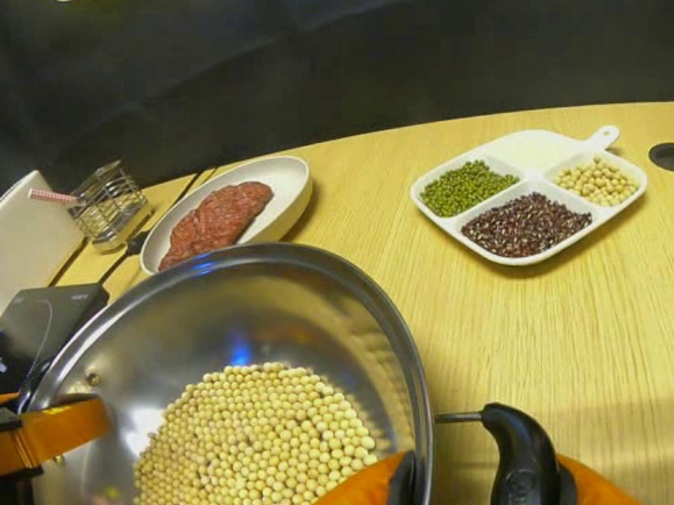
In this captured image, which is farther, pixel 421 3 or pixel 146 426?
pixel 421 3

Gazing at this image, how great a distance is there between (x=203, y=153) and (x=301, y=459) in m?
0.62

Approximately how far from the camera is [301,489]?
0.18 metres

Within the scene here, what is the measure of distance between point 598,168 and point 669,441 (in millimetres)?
255

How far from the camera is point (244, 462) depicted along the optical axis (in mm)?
210

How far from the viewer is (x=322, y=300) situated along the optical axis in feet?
0.71

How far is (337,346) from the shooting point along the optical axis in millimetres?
220

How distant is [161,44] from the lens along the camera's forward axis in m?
0.58

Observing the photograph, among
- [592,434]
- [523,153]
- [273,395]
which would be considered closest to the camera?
[592,434]

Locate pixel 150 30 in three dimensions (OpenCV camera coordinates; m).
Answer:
(-0.326, -0.382, 0.563)

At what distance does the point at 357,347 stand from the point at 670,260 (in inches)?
8.01

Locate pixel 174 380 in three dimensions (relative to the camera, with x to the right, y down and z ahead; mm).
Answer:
(-115, 92, 272)

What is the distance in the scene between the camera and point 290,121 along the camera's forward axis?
61.1 cm

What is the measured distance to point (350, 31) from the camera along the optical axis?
490mm

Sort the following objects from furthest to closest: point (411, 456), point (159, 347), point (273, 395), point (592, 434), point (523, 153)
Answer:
point (523, 153) → point (159, 347) → point (273, 395) → point (592, 434) → point (411, 456)

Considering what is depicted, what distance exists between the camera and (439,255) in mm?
314

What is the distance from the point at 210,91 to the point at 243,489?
1.979 feet

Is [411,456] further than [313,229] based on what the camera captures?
No

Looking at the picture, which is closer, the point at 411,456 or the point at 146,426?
the point at 411,456

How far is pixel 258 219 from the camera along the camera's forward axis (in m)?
0.47

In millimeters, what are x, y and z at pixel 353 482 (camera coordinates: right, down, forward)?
(0, 78, 116)

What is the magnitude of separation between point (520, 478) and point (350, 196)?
0.38 metres

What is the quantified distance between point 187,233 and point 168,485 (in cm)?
31.5
